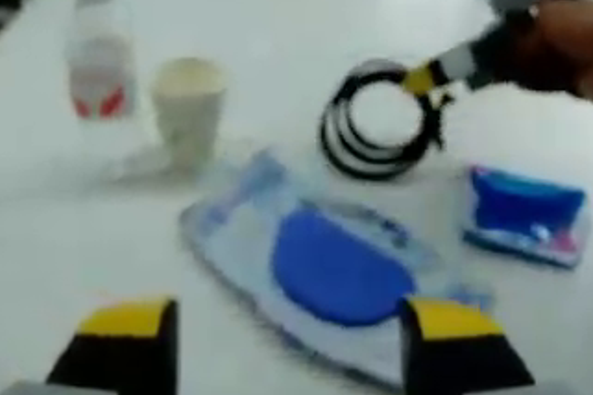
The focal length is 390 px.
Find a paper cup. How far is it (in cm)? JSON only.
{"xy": [187, 109], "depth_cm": 29.2}
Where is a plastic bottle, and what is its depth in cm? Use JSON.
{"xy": [100, 58], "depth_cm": 25.0}
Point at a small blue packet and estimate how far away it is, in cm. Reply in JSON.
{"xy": [525, 215], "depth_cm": 30.5}
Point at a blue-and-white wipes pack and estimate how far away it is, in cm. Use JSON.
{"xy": [316, 266], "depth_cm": 25.5}
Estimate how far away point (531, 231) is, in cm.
29.3
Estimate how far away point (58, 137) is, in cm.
34.7
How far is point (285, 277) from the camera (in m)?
0.245
